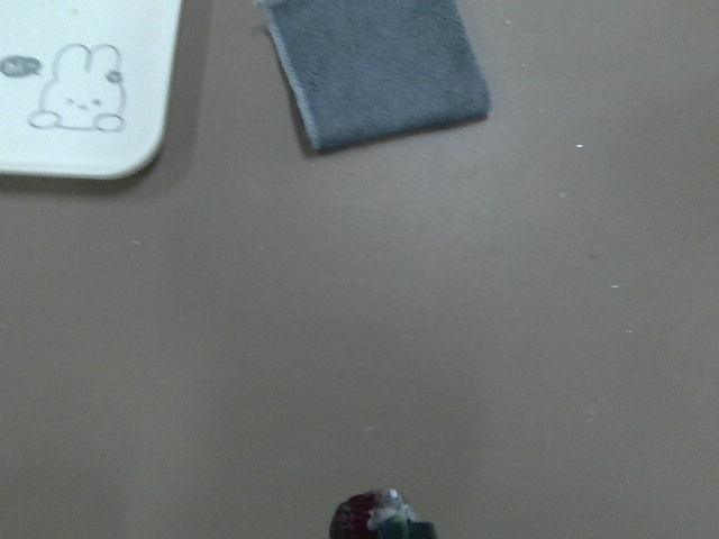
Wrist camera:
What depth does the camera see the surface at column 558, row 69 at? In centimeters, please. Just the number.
35.2
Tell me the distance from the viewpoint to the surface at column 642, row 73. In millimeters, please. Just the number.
353
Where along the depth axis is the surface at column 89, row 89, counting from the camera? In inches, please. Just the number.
13.3
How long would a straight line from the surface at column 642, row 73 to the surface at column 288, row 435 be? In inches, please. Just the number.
13.0
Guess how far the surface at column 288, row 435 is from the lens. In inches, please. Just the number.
11.4
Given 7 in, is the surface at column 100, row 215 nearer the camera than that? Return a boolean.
false
